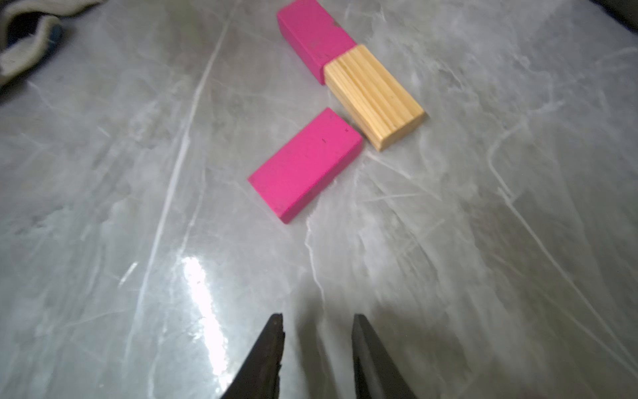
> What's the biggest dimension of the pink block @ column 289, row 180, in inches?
2.3in
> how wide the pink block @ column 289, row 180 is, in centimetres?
3.1cm
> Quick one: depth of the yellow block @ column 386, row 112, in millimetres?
124mm
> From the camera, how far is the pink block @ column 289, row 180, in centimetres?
11.7cm
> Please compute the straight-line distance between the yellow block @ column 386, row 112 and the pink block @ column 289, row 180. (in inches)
2.5in
